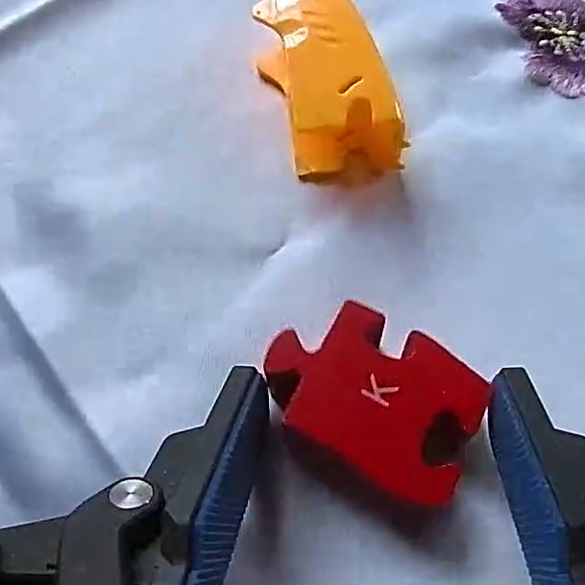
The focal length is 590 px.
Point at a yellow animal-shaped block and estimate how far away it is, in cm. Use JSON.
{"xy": [330, 76], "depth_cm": 14.8}
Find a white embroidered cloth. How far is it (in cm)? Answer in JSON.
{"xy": [55, 177], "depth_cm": 14.6}
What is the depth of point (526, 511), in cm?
8.5
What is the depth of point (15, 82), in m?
0.16
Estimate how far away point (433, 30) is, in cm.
19.6
